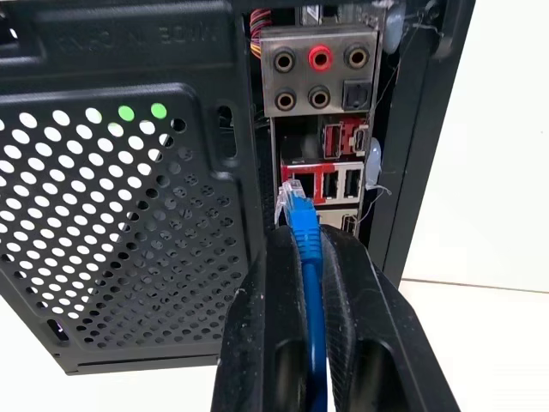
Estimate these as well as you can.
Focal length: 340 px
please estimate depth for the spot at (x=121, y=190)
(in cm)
Roughly 12.7 centimeters.
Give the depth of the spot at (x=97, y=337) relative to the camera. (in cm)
Roughly 17.7 centimeters from the viewpoint.
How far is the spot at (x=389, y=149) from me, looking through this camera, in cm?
About 12.4 centimeters from the camera.
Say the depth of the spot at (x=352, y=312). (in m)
Close to 0.063 meters.
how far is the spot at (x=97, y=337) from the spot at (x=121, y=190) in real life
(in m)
~0.097 meters
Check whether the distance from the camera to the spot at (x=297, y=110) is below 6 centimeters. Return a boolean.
False
